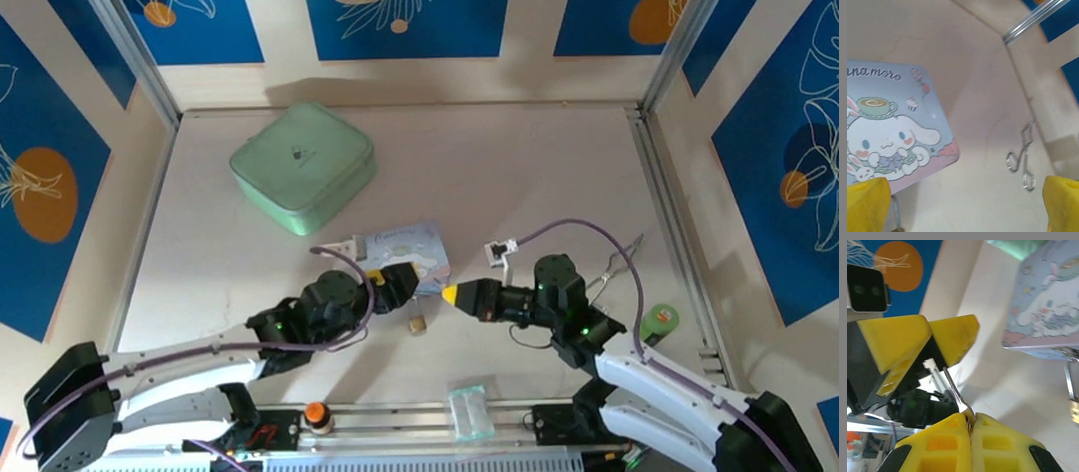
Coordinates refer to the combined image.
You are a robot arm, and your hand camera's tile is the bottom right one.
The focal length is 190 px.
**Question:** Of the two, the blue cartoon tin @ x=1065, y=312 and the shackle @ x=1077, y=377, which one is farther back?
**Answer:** shackle

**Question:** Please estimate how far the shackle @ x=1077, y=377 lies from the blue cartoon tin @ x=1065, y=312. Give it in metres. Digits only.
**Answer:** 0.093

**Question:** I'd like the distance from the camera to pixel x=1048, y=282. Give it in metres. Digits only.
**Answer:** 0.199

